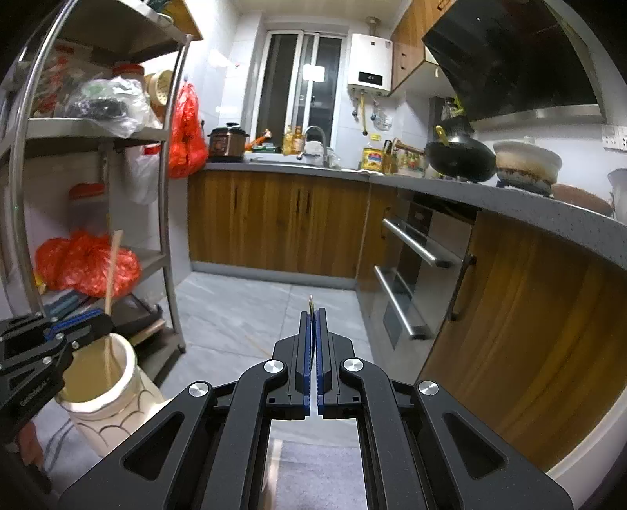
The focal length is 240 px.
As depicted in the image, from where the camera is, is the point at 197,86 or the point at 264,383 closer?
the point at 264,383

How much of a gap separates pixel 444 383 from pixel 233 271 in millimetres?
1485

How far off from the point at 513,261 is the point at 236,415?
1.362 ft

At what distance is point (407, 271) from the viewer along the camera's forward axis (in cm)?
76.2

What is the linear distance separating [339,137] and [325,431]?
1968 millimetres

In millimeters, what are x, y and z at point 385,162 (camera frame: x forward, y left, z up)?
(1623, -521, 716)

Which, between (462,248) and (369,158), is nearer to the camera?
(462,248)

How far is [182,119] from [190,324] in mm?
1123

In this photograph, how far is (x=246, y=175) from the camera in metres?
1.394

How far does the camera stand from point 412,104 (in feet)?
4.762

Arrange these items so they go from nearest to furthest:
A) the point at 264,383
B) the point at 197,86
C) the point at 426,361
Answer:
the point at 264,383 → the point at 426,361 → the point at 197,86

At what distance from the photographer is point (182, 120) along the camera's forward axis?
1.036m

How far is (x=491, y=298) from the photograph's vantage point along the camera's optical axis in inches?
13.31

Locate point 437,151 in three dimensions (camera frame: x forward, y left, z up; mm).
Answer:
(817, -502, 438)

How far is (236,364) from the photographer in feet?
2.997

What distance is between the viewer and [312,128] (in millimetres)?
1752

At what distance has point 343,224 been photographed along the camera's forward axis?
149.3 cm

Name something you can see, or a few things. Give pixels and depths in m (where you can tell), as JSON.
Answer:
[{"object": "grey cloth", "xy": [313, 471]}, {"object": "white ribbed pot", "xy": [105, 396]}, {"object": "metal shelf", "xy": [98, 130]}, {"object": "wok", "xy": [463, 156], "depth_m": 0.739}, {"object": "worktop", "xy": [509, 195], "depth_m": 0.272}]
